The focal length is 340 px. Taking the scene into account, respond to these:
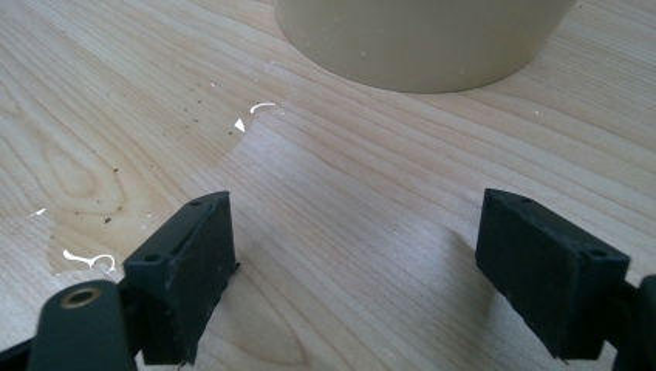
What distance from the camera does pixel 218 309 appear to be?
9.7cm

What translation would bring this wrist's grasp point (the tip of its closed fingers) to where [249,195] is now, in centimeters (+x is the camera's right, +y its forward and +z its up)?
(-3.5, 0.2, 0.3)

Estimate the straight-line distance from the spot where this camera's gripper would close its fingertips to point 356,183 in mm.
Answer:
9

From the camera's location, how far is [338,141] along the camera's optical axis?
126mm

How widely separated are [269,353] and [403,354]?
36mm

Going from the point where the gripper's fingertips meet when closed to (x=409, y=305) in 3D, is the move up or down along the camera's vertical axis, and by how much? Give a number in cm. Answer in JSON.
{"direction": "down", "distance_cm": 2.8}

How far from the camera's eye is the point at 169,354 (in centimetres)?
6.1

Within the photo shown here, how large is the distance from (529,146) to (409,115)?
46 mm

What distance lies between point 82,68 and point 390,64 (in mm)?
130

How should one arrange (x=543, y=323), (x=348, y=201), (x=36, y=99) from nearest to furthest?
(x=543, y=323), (x=348, y=201), (x=36, y=99)

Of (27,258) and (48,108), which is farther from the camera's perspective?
(48,108)

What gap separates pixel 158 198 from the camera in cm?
11.3

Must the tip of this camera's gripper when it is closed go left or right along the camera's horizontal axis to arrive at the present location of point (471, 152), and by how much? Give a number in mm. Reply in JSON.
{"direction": "right", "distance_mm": 44}

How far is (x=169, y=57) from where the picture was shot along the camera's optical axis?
147mm

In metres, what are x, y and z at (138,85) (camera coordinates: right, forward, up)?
(-0.078, 0.139, 0.041)

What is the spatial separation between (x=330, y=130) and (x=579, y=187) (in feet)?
0.295

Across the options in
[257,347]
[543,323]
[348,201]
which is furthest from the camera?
[348,201]

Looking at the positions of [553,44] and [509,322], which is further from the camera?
[553,44]

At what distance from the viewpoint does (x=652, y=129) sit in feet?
0.422

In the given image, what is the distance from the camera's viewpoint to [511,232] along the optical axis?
0.250ft

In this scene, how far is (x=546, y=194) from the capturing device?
115mm

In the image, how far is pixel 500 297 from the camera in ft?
0.323

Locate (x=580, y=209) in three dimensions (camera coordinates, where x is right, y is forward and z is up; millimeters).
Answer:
(85, 112, -8)

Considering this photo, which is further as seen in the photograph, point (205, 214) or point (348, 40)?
point (348, 40)

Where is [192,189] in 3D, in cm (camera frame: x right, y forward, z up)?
(-4.6, 11.5, -0.1)

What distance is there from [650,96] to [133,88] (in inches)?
8.34

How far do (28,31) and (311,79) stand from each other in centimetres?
13.6
